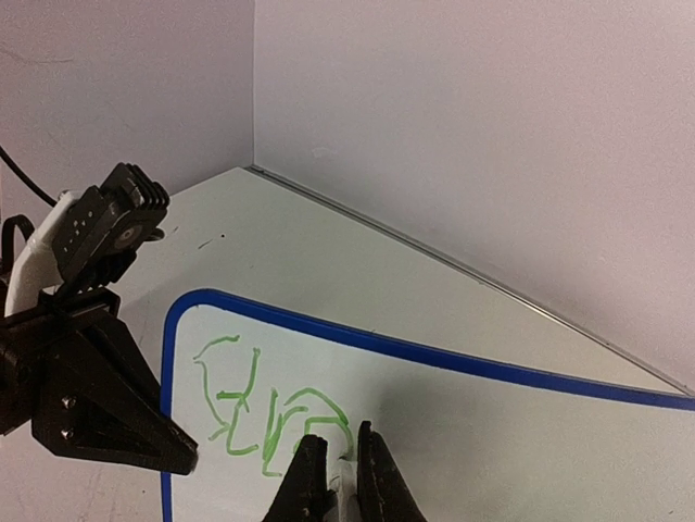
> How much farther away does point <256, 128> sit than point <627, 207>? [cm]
About 32.0 centimetres
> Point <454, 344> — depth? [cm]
About 39.3 centimetres
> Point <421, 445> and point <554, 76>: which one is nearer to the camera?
Point <421, 445>
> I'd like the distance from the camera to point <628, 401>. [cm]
About 11.3 centimetres
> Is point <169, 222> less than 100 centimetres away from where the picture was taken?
Yes
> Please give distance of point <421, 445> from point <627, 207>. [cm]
About 38.9 centimetres
